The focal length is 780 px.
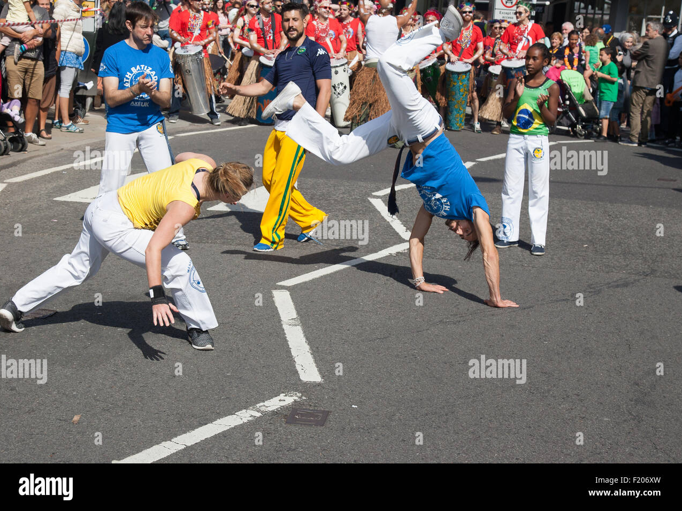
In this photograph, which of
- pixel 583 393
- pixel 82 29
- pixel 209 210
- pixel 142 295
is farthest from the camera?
pixel 82 29

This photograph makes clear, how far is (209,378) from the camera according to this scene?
192 inches

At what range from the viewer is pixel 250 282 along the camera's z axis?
6725mm

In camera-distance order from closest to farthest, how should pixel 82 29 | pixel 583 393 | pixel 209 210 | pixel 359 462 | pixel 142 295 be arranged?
pixel 359 462 → pixel 583 393 → pixel 142 295 → pixel 209 210 → pixel 82 29

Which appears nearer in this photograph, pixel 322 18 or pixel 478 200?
pixel 478 200

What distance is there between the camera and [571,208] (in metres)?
9.72

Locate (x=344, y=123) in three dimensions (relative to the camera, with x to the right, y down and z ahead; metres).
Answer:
(0.06, -2.55, 15.04)

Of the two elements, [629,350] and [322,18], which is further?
[322,18]

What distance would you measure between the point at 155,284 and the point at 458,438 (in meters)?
1.97

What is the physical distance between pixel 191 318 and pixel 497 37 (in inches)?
524

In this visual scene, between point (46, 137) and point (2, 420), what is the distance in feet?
29.2

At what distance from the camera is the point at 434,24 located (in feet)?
19.9

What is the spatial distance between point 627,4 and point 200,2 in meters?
19.9

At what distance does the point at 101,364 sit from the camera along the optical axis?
501 centimetres

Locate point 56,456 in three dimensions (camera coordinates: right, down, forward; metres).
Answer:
(-1.42, 1.01, 3.92)

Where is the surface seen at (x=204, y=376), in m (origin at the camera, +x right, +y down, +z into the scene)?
(-0.85, 0.76, 4.90)

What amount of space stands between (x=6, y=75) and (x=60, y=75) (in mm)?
1356

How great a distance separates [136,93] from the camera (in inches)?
273

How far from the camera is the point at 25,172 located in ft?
33.4

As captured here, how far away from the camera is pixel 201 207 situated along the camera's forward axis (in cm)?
918

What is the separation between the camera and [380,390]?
481 centimetres

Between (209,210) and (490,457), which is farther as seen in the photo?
(209,210)

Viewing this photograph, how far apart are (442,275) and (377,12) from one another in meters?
8.10
